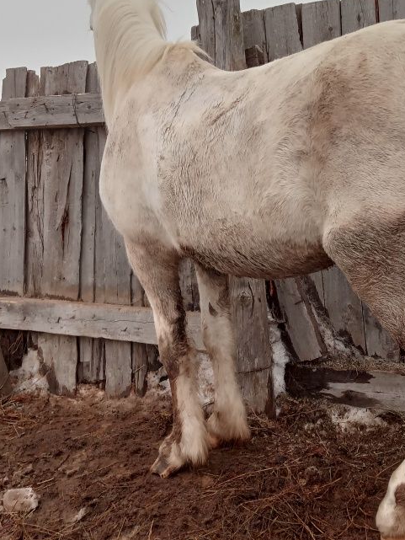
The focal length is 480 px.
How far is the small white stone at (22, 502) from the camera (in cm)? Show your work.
Edge pixels: (1, 500), (39, 500)
Actual size ≈ 18.4 cm
Apparent size = 39 - 1 = 38 px
Distance = focal length * actual size / apparent size = 480 * 18.4 / 38 = 232.4 cm
